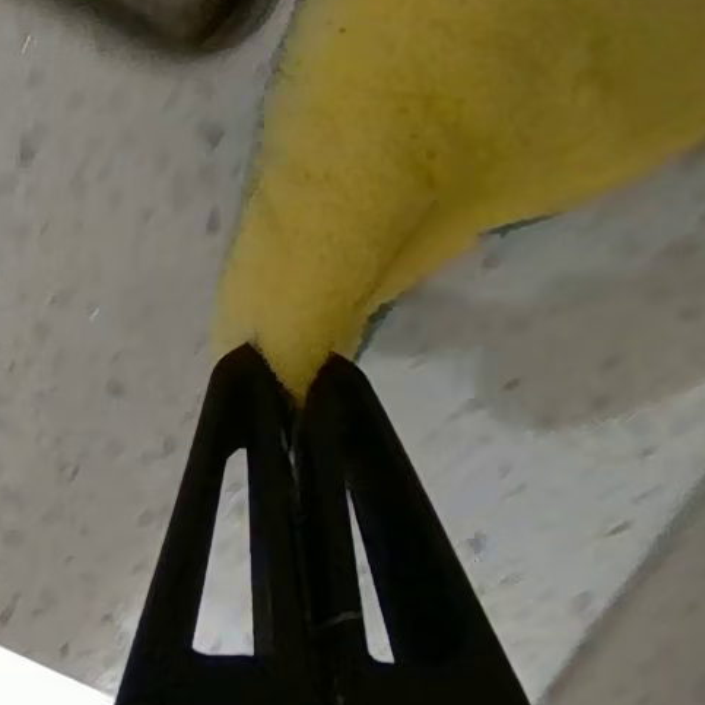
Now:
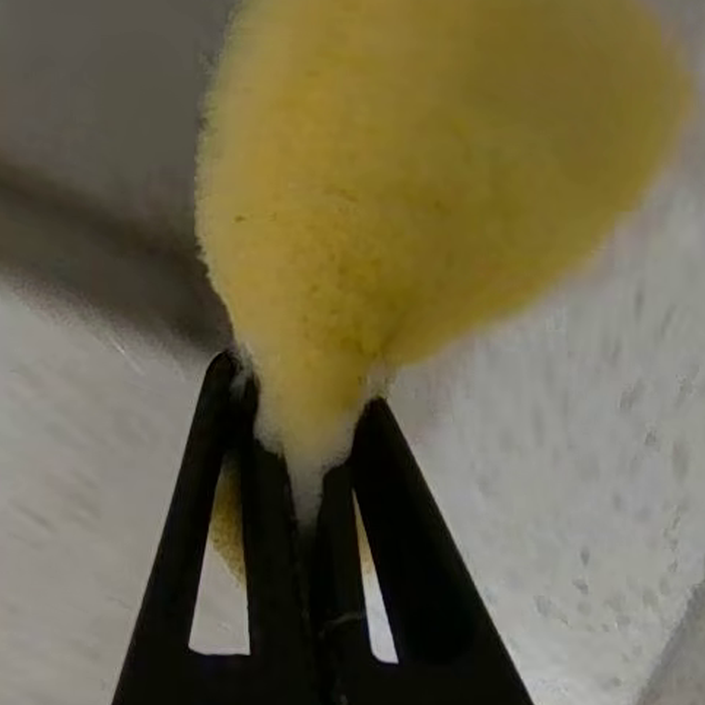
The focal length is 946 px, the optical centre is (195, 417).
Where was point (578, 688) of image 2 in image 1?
[565, 522]
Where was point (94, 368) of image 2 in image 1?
out of view
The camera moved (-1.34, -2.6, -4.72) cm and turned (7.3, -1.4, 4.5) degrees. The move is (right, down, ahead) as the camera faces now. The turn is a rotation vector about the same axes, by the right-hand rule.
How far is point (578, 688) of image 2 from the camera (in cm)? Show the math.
In image 1: (565, 522)
Lens distortion: small
Without the rotation = (565, 522) rotated by (-7.3, 1.4, -4.5) degrees = (612, 616)
Parallax in y = 616 - 688 = -72 px
Pixels from centre = 616 - 417 = 199 px
Depth = (focal length · move down - pixels from centre · move ahead) / parallax = (946 · (-2.6) - 199 · (-4.72)) / (-72) = (-2459.6 - (-939.28)) / (-72) = -1520.32 / (-72) = 21.1 cm
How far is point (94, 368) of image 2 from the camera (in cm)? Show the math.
In image 1: out of view, so can't triangulate
Estimated depth ≈ 20.3 cm
